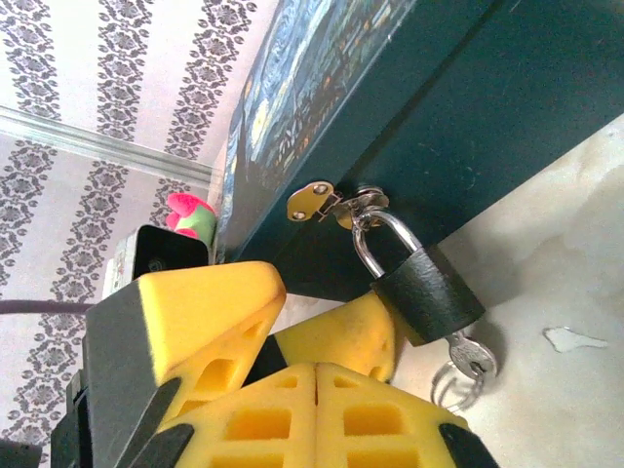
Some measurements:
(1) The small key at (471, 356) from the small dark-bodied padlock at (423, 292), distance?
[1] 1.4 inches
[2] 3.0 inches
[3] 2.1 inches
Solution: 1
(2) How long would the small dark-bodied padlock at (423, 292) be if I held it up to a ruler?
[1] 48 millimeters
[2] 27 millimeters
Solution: 1
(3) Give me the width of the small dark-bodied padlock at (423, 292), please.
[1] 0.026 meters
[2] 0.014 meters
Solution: 1
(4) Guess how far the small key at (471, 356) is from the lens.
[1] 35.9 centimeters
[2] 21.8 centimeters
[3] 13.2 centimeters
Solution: 3
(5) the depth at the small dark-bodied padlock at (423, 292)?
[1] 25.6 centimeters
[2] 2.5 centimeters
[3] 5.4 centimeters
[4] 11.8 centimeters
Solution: 4
